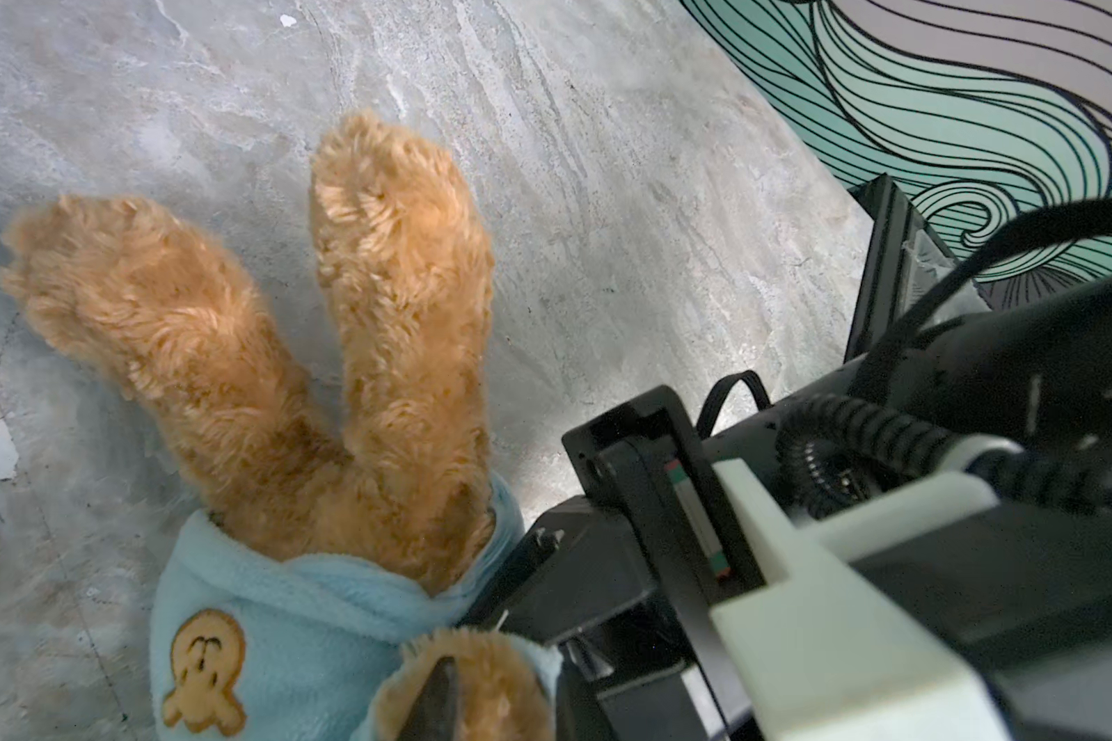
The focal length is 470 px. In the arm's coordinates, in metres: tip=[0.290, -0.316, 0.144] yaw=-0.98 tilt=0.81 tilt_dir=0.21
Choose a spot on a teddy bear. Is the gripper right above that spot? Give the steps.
Teddy bear: pixel (250, 359)
Going straight down, the gripper lands at: (390, 611)
Gap right in the image ≈ -0.062 m
Gap up in the image ≈ 0.084 m
Image right, in the arm's axes = (cos(yaw), sin(yaw)) = (cos(-0.98), sin(-0.98)) = (0.557, -0.830)
Image up, in the arm's axes = (-sin(yaw), cos(yaw)) = (0.830, 0.557)
Move = gap right × image right + gap up × image up = -0.062 × (0.557, -0.830) + 0.084 × (0.830, 0.557) = (0.035, 0.098) m
New position = tip + move = (0.290, -0.316) + (0.035, 0.098) = (0.325, -0.218) m
Distance to move = √(0.035² + 0.098²) = 0.104 m
Lined up (within 0.02 m)? 0.104 ≥ 0.02, so no
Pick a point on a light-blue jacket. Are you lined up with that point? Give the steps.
Light-blue jacket: pixel (293, 634)
Going straight down, the gripper lands at: (390, 611)
Gap right in the image ≈ -0.040 m
Gap up in the image ≈ 0.004 m
Image right, in the arm's axes = (cos(yaw), sin(yaw)) = (cos(-0.98), sin(-0.98)) = (0.557, -0.830)
Image up, in the arm's axes = (-sin(yaw), cos(yaw)) = (0.830, 0.557)
Move = gap right × image right + gap up × image up = -0.040 × (0.557, -0.830) + 0.004 × (0.830, 0.557) = (-0.019, 0.035) m
New position = tip + move = (0.290, -0.316) + (-0.019, 0.035) = (0.271, -0.281) m
Distance to move = √((-0.019)² + 0.035²) = 0.040 m
Lined up (within 0.02 m)? 0.040 ≥ 0.02, so no
